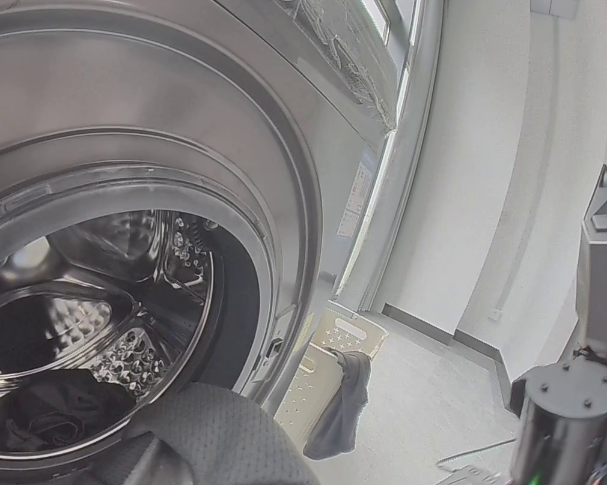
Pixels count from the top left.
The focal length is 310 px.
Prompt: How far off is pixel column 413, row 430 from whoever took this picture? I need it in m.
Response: Looking through the camera, pixel column 413, row 430 is about 1.109 meters away.

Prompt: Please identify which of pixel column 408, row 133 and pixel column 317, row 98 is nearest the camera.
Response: Of the two, pixel column 408, row 133 and pixel column 317, row 98, the one nearest the camera is pixel column 317, row 98.

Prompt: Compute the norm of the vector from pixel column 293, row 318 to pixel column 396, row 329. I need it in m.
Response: From pixel column 293, row 318 to pixel column 396, row 329 it is 2.057 meters.

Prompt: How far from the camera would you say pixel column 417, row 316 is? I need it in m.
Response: The z-distance from the camera to pixel column 417, row 316 is 2.307 meters.

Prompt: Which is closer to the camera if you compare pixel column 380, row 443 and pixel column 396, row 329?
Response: When pixel column 380, row 443 and pixel column 396, row 329 are compared by distance to the camera, the closer is pixel column 380, row 443.

